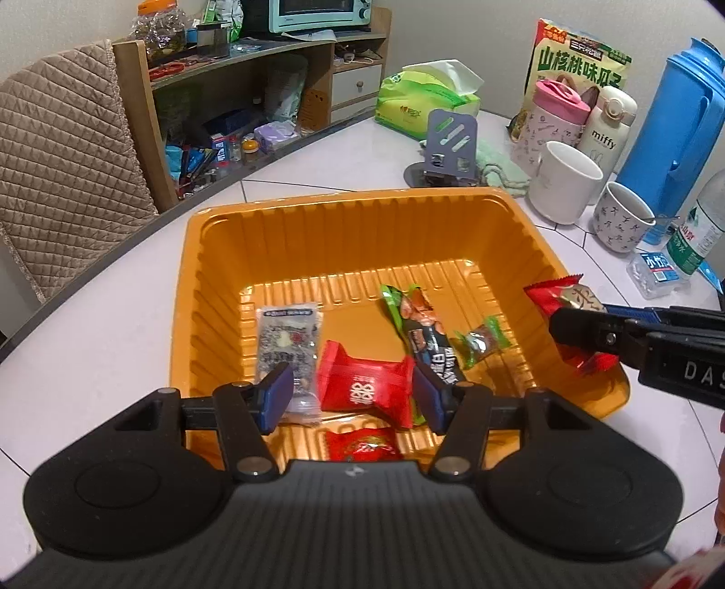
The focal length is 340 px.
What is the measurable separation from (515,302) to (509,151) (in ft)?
1.183

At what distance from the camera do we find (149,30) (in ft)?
1.819

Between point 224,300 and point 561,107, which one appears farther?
point 561,107

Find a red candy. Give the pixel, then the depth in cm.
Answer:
(364, 391), 20.0 cm

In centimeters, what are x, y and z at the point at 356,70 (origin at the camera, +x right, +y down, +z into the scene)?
(0.9, -74.7, 100.2)

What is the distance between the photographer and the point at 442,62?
40.1 cm

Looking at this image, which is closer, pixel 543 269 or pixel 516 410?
pixel 516 410

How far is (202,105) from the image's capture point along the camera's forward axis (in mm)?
981

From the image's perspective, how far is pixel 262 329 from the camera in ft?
0.750

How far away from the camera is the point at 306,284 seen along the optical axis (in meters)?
0.283

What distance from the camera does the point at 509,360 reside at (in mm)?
248

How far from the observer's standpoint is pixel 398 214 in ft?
0.885

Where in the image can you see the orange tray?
(317, 213)

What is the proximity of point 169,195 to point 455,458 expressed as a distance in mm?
867

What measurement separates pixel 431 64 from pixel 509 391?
17.68 inches

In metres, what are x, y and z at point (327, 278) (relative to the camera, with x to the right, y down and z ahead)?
(-0.022, -0.007, 0.288)

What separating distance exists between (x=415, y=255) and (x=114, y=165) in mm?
806

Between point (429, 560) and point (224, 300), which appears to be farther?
point (224, 300)

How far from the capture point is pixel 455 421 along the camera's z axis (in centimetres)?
7.9
